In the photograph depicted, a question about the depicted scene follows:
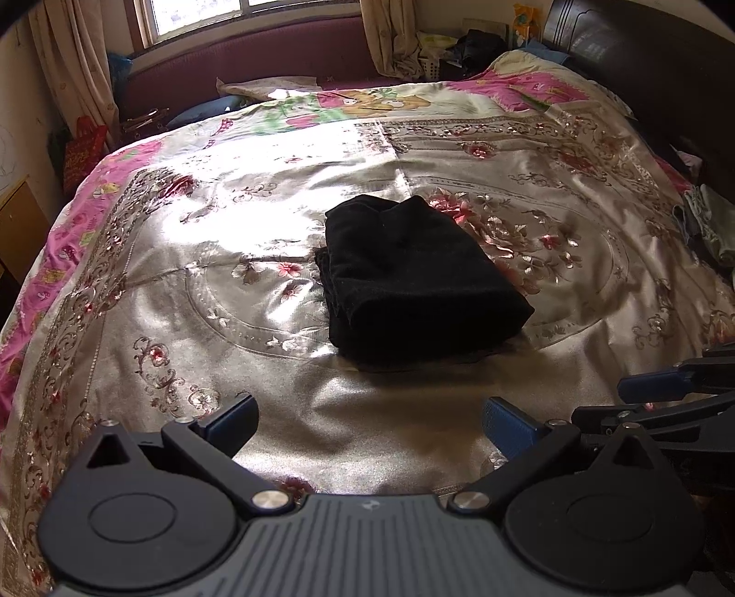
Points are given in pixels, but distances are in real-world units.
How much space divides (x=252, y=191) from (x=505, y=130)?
2.122ft

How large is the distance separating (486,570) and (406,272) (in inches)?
13.44

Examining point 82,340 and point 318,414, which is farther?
point 82,340

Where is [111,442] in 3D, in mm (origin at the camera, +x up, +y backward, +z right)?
(-34, -71, -72)

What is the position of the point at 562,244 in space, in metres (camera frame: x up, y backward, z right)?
(0.122, -0.483, 0.309)

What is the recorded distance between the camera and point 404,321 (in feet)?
1.048

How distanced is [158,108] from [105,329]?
1.840 m

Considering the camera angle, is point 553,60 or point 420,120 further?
point 553,60

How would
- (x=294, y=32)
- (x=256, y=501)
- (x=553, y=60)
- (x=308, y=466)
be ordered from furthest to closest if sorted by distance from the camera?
(x=294, y=32)
(x=553, y=60)
(x=308, y=466)
(x=256, y=501)

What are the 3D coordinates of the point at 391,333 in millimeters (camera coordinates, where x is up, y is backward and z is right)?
(-12, -325, 19)

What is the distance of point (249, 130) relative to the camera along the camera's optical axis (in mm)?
841

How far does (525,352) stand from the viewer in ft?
1.146

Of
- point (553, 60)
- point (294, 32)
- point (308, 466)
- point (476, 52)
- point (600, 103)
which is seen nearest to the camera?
point (308, 466)

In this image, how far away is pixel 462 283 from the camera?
354 mm

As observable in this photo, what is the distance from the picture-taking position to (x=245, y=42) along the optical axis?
55.39 inches

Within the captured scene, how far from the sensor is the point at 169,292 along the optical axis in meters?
0.425

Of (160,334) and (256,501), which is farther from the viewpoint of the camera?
(160,334)

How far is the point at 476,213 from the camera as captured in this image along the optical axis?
52.7 cm

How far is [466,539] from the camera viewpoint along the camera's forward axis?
0.050 metres

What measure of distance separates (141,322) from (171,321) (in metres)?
0.052

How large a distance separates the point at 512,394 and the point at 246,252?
0.397 meters

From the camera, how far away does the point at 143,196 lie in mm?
636

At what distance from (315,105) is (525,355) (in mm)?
1005
